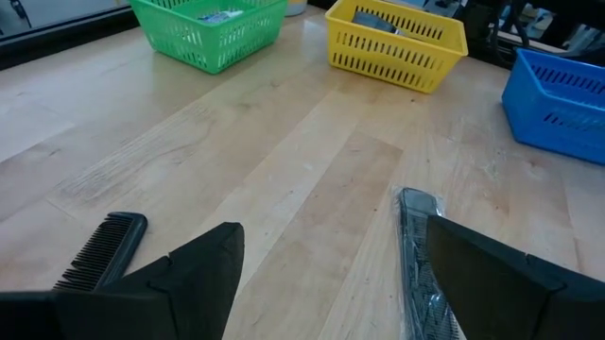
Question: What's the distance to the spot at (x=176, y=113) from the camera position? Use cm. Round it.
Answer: 27 cm

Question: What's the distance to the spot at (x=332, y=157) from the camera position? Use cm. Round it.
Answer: 26 cm

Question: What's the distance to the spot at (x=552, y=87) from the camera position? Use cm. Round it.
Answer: 36 cm

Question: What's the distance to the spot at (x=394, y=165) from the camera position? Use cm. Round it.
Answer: 26 cm

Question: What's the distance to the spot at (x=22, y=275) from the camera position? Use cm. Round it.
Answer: 16 cm

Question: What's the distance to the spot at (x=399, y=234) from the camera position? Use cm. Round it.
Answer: 21 cm

